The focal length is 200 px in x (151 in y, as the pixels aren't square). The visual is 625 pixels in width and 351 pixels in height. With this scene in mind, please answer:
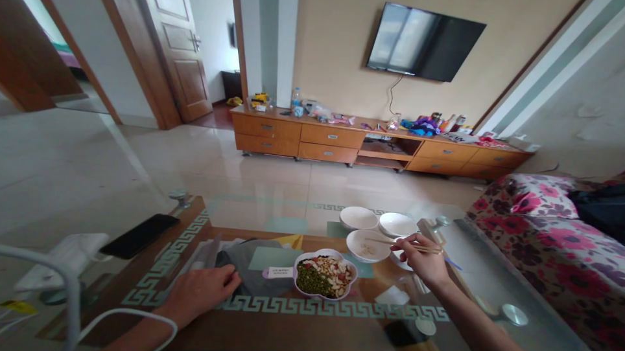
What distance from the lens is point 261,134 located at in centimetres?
174.1

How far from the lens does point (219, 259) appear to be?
66.3 centimetres

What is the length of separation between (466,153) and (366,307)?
6.733 feet

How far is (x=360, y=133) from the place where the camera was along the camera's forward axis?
171.2 cm

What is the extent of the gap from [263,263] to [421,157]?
1.849m

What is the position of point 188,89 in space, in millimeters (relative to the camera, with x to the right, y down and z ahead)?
(-1348, -1231, 2515)

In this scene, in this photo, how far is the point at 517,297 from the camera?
0.805 meters

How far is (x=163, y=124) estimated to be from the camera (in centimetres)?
240.9

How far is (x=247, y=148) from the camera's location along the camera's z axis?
190.0cm

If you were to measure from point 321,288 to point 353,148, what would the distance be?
5.099 feet

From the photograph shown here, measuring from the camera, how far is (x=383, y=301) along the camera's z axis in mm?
663

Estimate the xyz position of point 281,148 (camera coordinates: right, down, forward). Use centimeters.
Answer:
(-26.6, -30.0, 183.9)

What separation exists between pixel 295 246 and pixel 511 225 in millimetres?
1135

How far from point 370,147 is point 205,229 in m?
1.662

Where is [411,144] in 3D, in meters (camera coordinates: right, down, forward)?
(1.096, -0.449, 2.236)

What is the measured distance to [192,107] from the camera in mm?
2727

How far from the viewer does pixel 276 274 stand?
39.4cm
